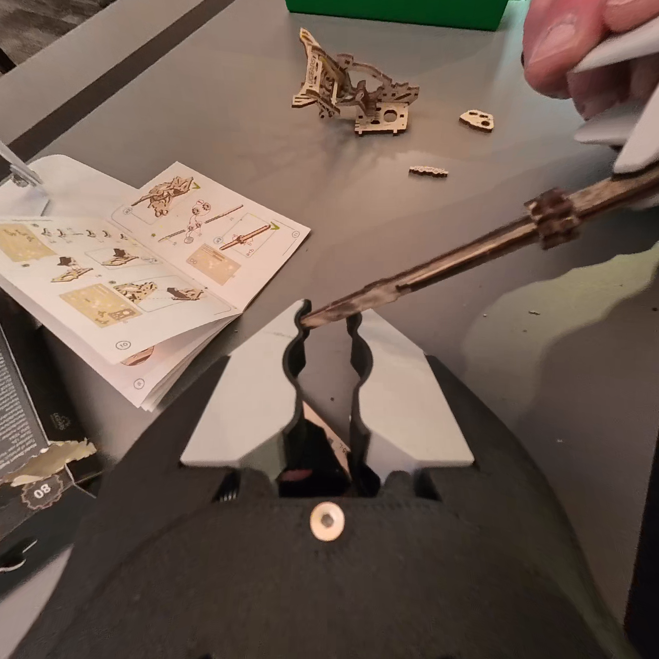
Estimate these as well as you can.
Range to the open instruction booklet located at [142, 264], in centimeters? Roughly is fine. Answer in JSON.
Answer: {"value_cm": 21}
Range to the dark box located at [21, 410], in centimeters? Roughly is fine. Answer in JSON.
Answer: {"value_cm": 16}
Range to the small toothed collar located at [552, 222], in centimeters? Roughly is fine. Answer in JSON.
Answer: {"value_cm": 7}
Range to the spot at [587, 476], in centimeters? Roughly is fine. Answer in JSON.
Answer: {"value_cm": 15}
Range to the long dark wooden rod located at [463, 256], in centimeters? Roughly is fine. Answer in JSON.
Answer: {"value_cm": 8}
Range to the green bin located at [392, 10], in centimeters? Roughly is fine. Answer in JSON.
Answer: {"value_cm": 33}
